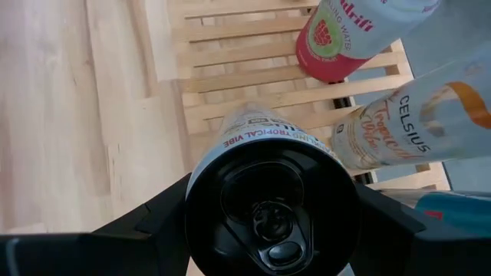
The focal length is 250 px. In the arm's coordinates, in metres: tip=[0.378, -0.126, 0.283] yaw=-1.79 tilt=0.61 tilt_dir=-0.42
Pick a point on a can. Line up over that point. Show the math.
Can: pixel (270, 195)
Spot straight below the gripper: (267, 181)
Error right in the picture: about -0.007 m
Error up in the picture: about -0.007 m
Picture right, in the arm's axes = (cos(yaw), sin(yaw)) = (cos(-1.79), sin(-1.79)) = (-0.217, -0.976)
Picture up, in the arm's axes = (-sin(yaw), cos(yaw)) = (0.976, -0.217)
Move = error right * picture right + error up * picture up = -0.007 * (-0.217, -0.976) + (-0.007) * (0.976, -0.217) = (-0.005, 0.008) m
Goal = tip + move = (0.378, -0.126) + (-0.005, 0.008) = (0.373, -0.118) m
Distance to move = sqrt((-0.005)^2 + 0.008^2) = 0.009 m
Already lined up (within 0.02 m)? 0.009 < 0.02, so yes
